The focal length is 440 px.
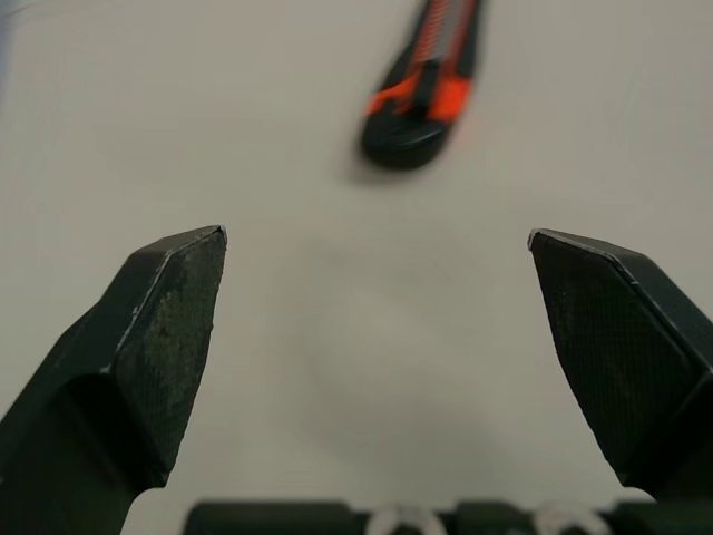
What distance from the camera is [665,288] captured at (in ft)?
0.212

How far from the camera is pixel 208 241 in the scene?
3.39 inches

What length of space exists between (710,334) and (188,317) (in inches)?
3.06

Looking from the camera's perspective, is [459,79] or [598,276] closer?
[598,276]

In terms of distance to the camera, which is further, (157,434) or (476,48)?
(476,48)

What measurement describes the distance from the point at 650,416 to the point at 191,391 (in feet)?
0.235

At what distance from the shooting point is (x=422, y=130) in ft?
0.588

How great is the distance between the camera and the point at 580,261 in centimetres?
7.8

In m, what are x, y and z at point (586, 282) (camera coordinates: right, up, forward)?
(0.040, -0.003, 0.076)

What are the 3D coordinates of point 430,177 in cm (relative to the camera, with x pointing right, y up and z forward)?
(3.0, 3.6, 17.6)

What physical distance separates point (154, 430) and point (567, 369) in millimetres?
72

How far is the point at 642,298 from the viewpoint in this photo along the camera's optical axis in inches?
2.49

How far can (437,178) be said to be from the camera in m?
0.175

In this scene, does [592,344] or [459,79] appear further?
[459,79]

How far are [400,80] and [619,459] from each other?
0.178 meters

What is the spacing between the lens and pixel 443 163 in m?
0.179

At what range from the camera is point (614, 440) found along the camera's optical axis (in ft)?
0.225

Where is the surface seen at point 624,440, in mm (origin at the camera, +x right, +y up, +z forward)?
(41, -27, 66)

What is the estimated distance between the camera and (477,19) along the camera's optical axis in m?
0.214

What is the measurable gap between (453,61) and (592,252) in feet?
0.499

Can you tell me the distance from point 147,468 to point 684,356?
7.6 centimetres
